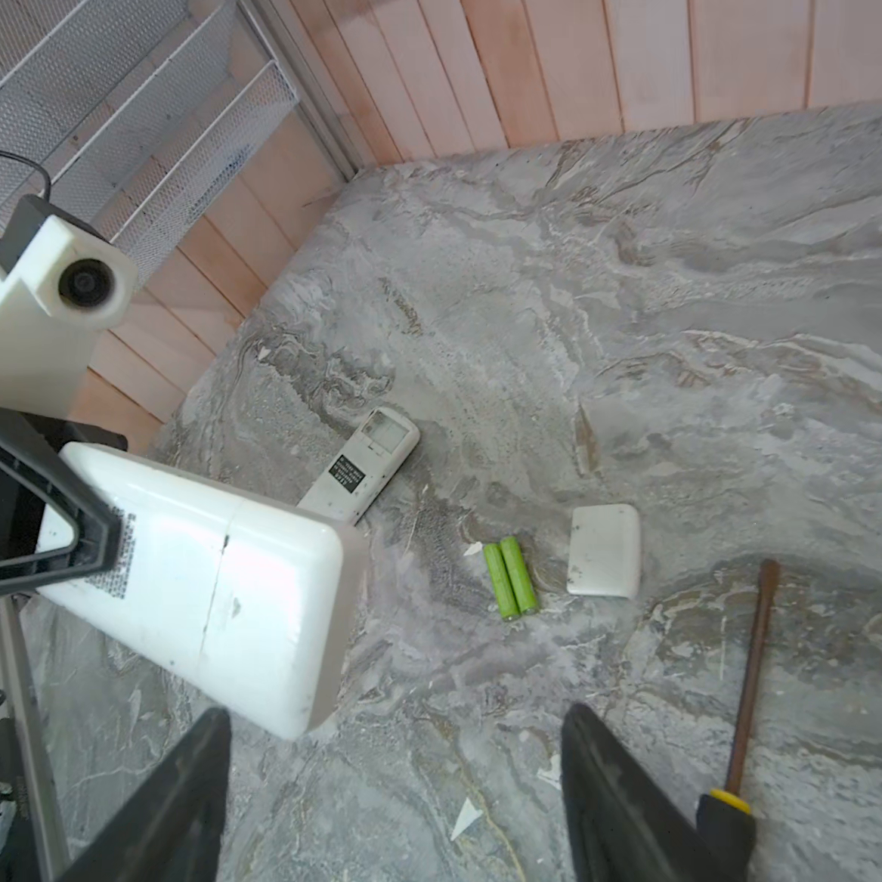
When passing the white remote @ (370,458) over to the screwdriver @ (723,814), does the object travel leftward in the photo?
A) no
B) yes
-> A
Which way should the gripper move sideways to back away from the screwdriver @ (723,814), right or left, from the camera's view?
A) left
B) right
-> A
